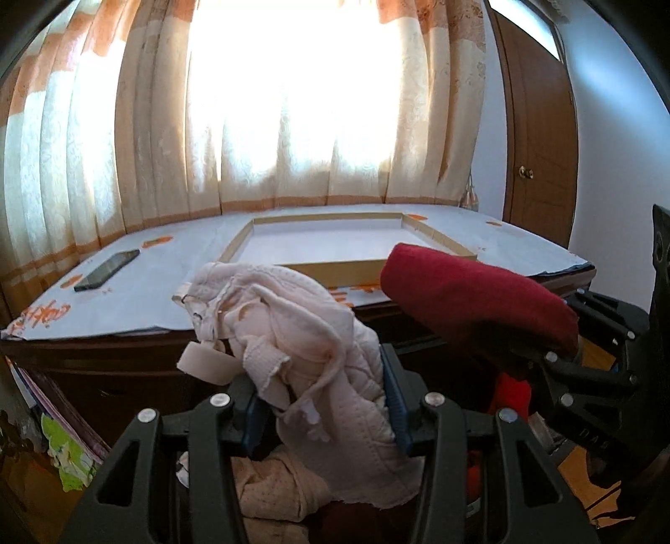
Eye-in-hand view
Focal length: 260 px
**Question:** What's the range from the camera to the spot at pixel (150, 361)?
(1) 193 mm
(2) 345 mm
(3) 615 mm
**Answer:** (1) 193 mm

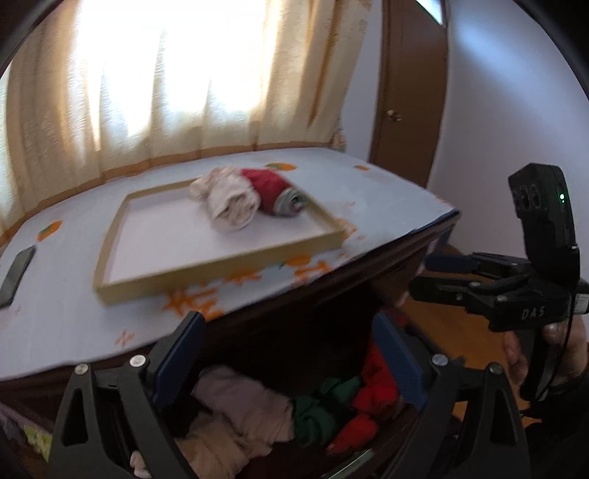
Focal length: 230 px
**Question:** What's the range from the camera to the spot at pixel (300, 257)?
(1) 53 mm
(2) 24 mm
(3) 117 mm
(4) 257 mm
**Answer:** (4) 257 mm

